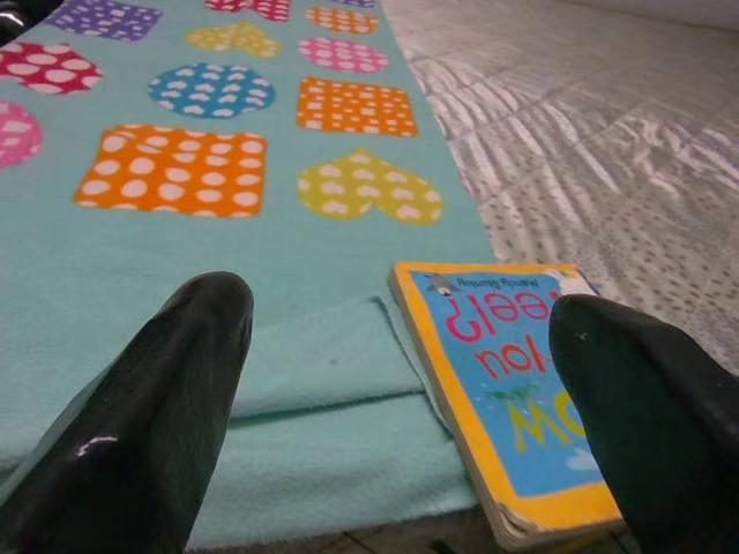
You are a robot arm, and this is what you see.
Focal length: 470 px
The camera is separated from the point at <522, 154> by 52.9 cm.
Going straight from the point at <628, 184> to the point at <522, 154> covers 12.1 cm.
The distance separating the point at <331, 270> and the point at <652, 107> is roughly 67.5 cm.
The estimated distance from the point at <139, 236> to the point at <387, 516> is 24.0 cm.
In this image, the depth of the point at <652, 107> is roughly 73.7 cm.
Looking through the camera, the point at <387, 516> is about 22.1 cm away.
For the point at <139, 236> versus the point at <184, 129>, closer to the camera is the point at <139, 236>.
